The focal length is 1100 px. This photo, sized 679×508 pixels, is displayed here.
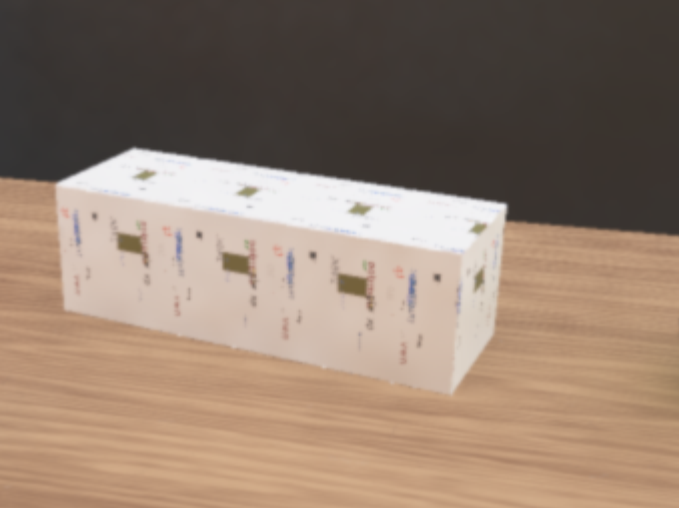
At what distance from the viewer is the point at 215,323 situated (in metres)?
0.554

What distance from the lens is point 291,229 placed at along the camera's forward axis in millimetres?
519

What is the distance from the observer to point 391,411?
0.500 m

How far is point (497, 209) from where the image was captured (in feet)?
1.793
